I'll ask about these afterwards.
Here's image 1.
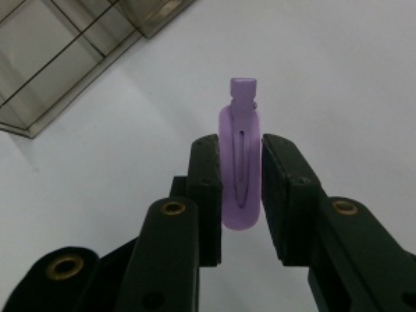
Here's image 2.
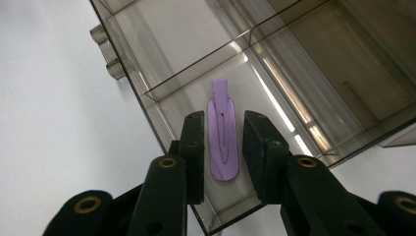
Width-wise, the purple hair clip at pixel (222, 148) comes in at 12 mm.
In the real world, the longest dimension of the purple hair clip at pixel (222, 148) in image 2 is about 52 mm.
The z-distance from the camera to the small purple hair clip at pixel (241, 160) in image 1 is 95 mm.
